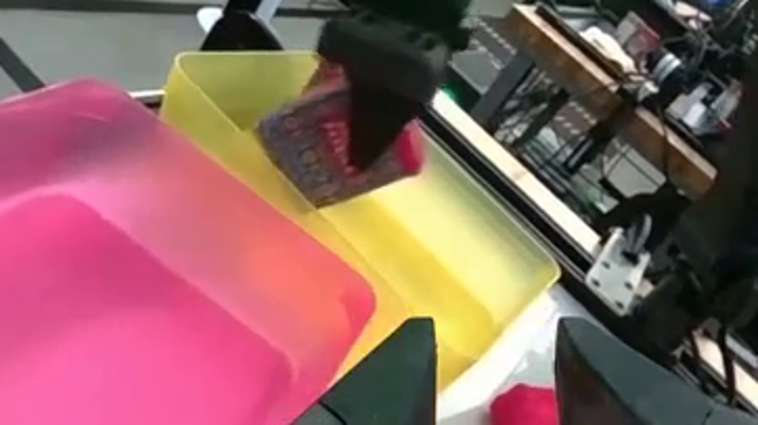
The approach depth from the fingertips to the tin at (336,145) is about 0.258 meters.
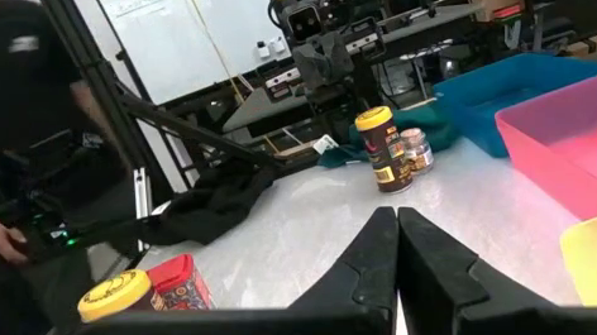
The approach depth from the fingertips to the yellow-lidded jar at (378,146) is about 0.407 meters.
